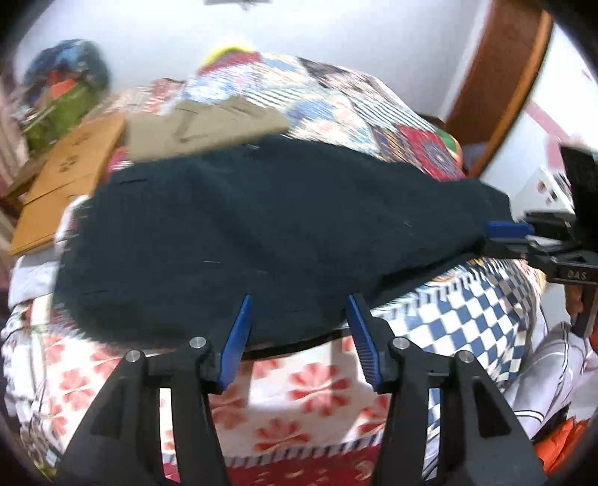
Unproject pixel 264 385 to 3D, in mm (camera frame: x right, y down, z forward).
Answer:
(-24, 97, 133)

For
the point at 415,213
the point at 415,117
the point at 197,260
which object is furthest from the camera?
the point at 415,117

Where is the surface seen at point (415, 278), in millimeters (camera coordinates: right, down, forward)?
(92, 29, 165)

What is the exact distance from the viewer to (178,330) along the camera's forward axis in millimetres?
146

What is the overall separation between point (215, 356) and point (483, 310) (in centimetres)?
19.5

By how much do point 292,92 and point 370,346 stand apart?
64.1 cm

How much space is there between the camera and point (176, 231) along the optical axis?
190mm

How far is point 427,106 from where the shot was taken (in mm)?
1791

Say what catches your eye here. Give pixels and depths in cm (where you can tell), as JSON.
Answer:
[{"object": "cardboard box", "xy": [67, 180]}, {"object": "patterned bedspread", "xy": [307, 388], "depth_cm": 12.8}, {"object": "wooden headboard", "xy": [500, 82]}]

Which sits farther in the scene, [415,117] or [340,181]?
[415,117]

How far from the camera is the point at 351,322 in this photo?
0.108 m

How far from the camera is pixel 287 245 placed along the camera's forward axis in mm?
188

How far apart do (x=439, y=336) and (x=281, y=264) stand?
0.436 feet

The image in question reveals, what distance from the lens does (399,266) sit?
169 millimetres

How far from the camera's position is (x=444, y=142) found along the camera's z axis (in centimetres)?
48.4

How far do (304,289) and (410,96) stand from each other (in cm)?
231.5

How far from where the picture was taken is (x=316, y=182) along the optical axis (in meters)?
0.237

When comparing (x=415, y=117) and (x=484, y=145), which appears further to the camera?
(x=484, y=145)
